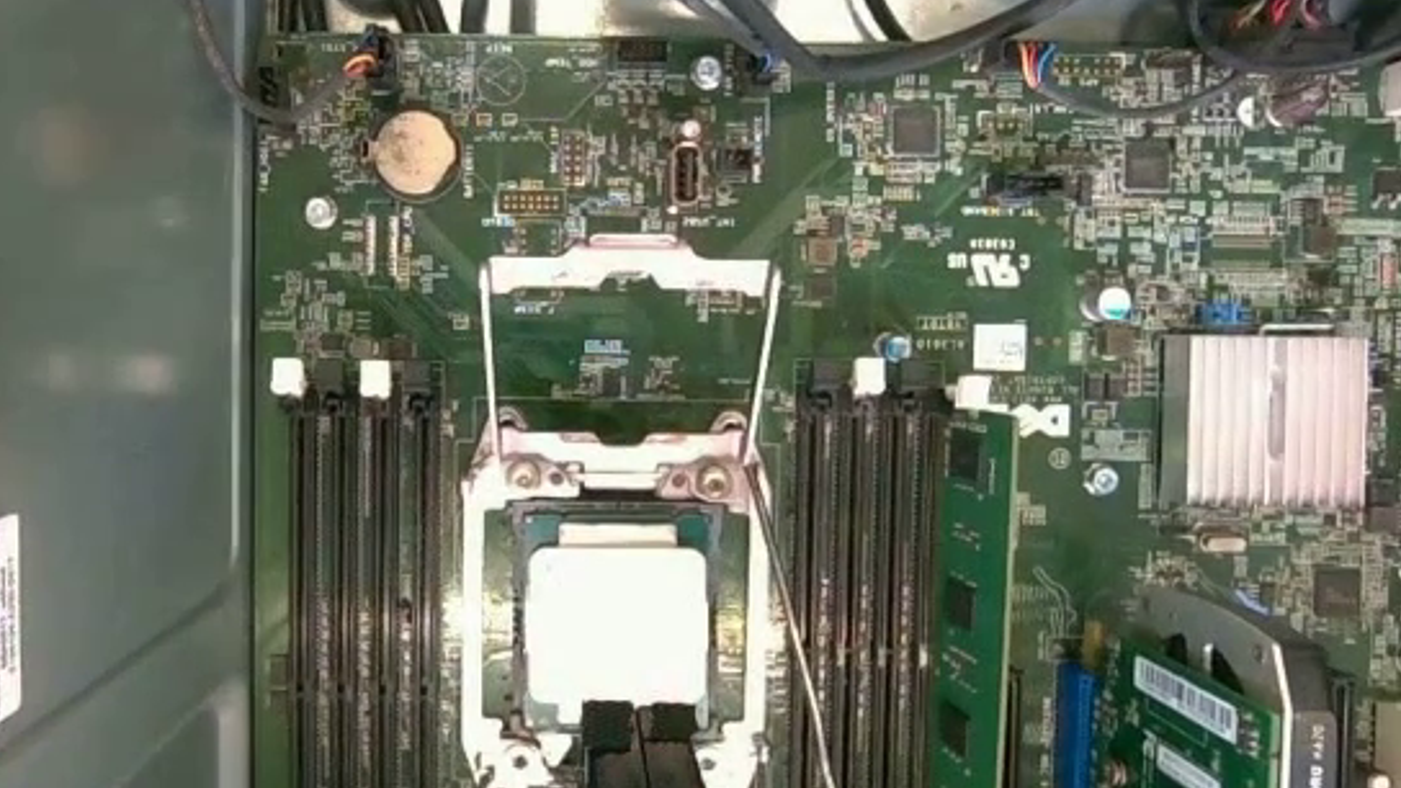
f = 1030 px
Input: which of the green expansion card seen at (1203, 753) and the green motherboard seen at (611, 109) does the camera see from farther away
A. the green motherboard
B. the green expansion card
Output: A.
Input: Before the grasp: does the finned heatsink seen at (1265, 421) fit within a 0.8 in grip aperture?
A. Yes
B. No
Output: B.
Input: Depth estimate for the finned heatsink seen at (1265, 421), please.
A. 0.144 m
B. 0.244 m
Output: B.
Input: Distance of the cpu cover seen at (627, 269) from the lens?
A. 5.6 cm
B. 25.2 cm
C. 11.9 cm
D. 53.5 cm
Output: B.
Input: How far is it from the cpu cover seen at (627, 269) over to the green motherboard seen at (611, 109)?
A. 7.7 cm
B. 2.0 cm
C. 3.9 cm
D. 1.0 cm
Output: C.
